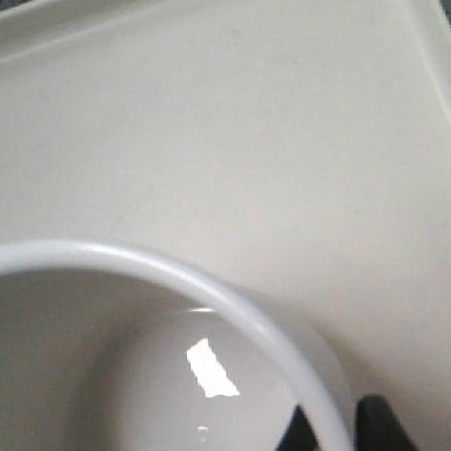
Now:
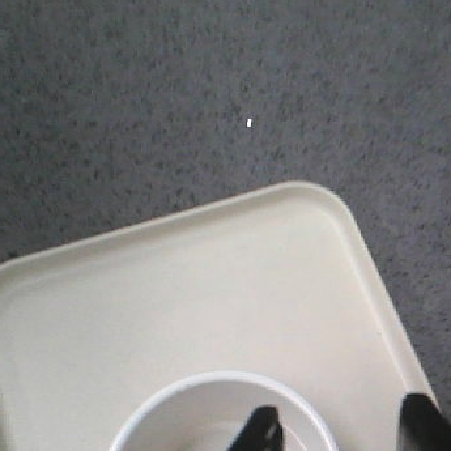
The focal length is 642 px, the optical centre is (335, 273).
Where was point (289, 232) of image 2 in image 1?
out of view
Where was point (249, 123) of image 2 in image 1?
out of view
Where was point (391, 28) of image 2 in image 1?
out of view
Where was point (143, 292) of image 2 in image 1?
[72, 109]
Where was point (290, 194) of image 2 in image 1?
out of view
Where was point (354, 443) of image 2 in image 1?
[419, 358]
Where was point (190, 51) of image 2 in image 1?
out of view
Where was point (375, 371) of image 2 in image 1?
out of view
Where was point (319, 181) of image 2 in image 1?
out of view
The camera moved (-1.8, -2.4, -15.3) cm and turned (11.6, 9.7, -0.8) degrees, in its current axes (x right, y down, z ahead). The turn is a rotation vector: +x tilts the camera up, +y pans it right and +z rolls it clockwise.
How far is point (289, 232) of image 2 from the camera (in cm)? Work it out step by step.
Same point in image 1: out of view, so can't triangulate
Depth by eye ≈ 39.3 cm
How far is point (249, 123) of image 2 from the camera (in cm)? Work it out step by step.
Same point in image 1: out of view, so can't triangulate
Depth by eye ≈ 42.2 cm
